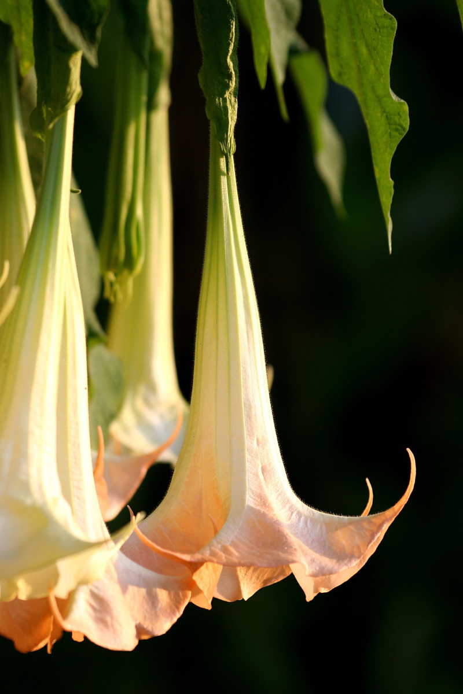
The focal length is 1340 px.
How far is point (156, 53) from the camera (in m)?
0.704
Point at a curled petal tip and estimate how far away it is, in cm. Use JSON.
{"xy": [411, 476], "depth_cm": 53.5}
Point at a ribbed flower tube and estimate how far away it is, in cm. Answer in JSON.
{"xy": [244, 451], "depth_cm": 55.0}
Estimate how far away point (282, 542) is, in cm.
52.2
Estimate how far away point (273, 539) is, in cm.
52.4
